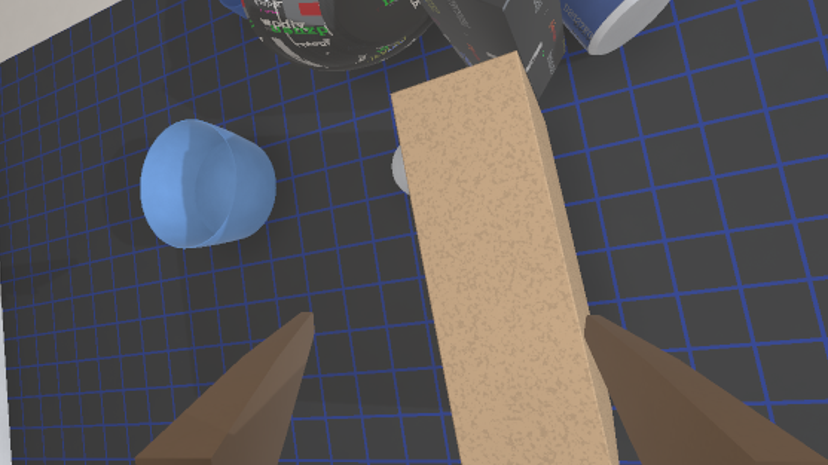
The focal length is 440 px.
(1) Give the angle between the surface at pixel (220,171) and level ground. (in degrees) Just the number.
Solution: 0
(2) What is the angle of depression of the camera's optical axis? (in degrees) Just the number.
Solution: 68
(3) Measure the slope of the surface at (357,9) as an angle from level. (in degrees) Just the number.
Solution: 0
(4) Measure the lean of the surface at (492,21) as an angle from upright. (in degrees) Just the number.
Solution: 0
